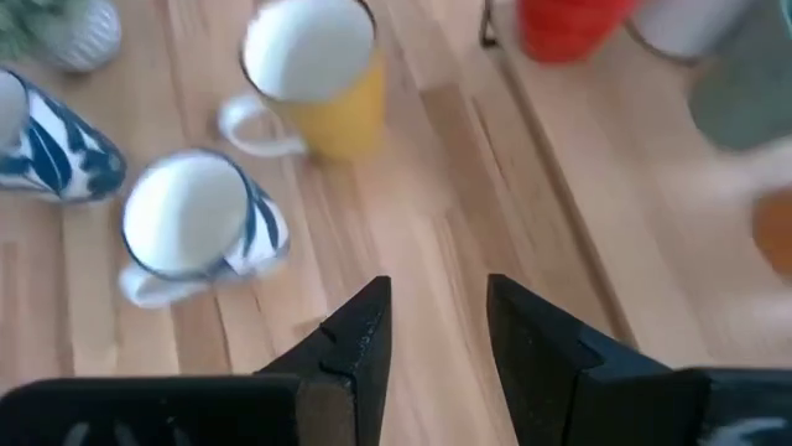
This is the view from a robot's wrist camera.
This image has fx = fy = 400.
If a robot wrongly reported which side of the red mug @ (x=564, y=25) the white handle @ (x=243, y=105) is on, what did it report, right or left? Answer: Right
If the yellow mug @ (x=312, y=56) were moved to the other side of the red mug @ (x=564, y=25), which way would it travel in the picture, right or left? Answer: Right
